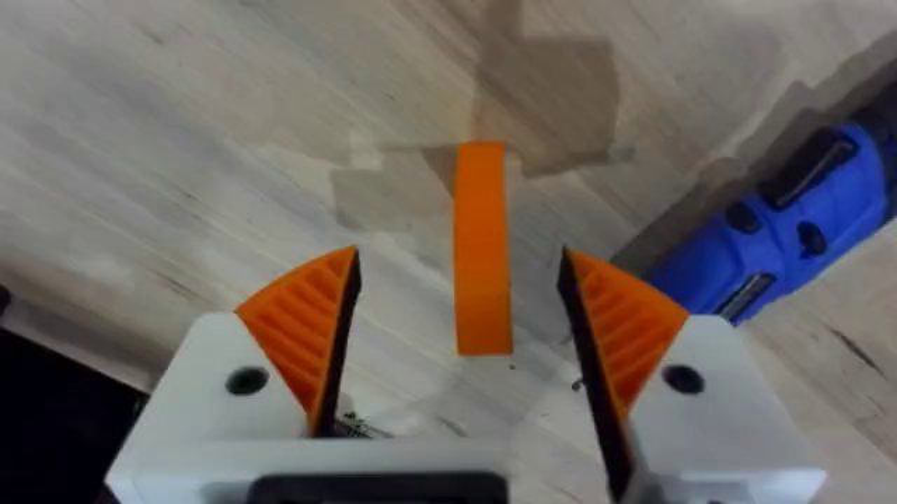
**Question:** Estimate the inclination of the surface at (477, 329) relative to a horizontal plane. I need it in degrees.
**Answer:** 31°

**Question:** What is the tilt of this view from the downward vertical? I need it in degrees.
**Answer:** 38°

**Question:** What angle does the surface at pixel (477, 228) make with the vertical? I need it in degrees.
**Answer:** 22°

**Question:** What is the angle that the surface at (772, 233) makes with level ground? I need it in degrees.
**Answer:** 33°

